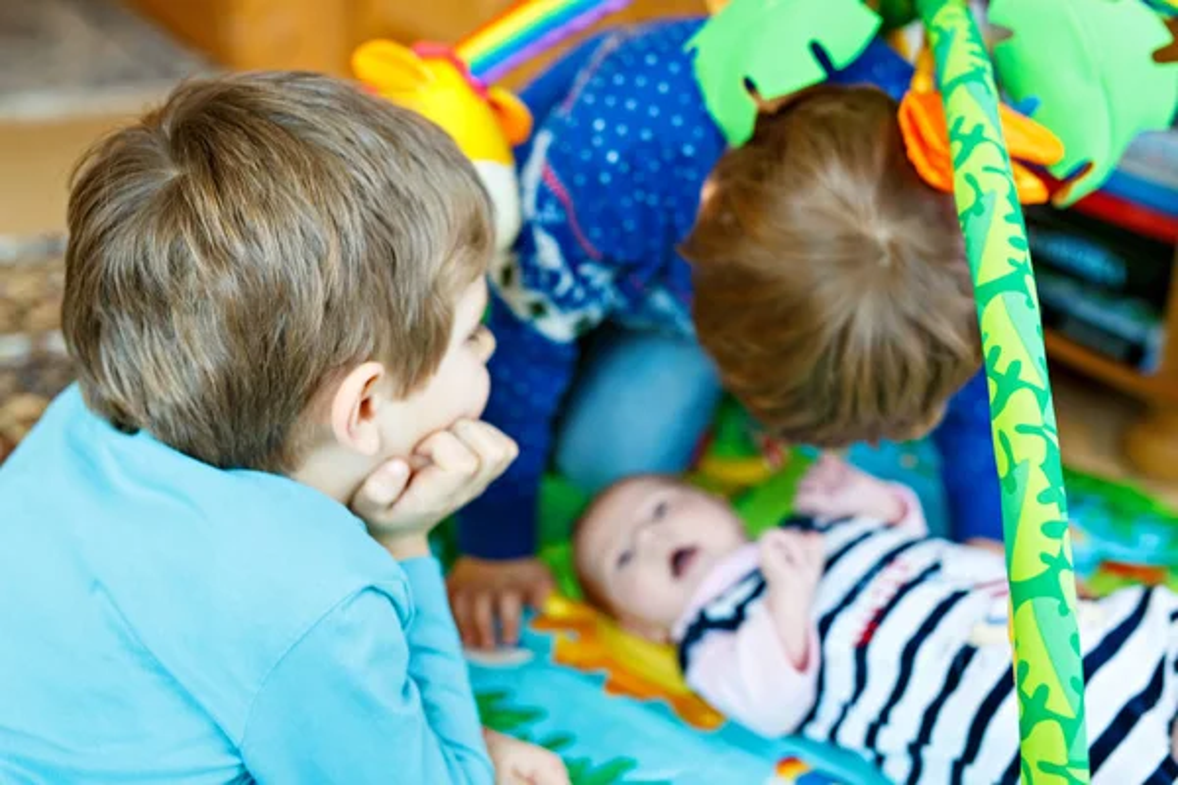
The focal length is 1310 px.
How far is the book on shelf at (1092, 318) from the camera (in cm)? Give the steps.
Edges: (1039, 300), (1163, 342)
Actual size ≈ 13.2 cm
Size in the image = √((1163 - 1039)² + (342 - 300)²) = 131 px
Distance = focal length × actual size / size in the image = 1310 × 13.2 / 131 = 132.0 cm
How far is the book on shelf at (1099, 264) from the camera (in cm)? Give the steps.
Edges: (1027, 227), (1171, 279)
Actual size ≈ 15.3 cm
Size in the image = √((1171 - 1027)² + (279 - 227)²) = 153 px
Distance = focal length × actual size / size in the image = 1310 × 15.3 / 153 = 131.0 cm
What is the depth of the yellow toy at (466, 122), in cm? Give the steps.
Edges: (364, 43), (518, 234)
Actual size ≈ 16.7 cm
Size in the image = √((518 - 364)² + (234 - 43)²) = 245 px
Distance = focal length × actual size / size in the image = 1310 × 16.7 / 245 = 89.3 cm
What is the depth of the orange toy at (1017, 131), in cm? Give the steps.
Edges: (902, 98), (1049, 198)
Actual size ≈ 10.3 cm
Size in the image = √((1049 - 902)² + (198 - 98)²) = 178 px
Distance = focal length × actual size / size in the image = 1310 × 10.3 / 178 = 75.8 cm
